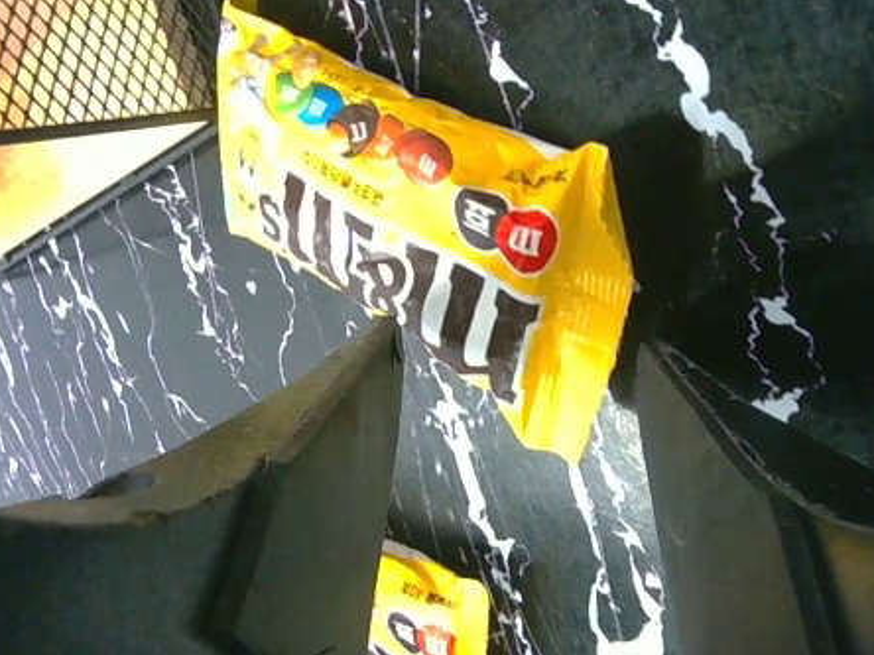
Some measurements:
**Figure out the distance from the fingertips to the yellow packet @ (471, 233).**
2.6 centimetres from the fingertips.

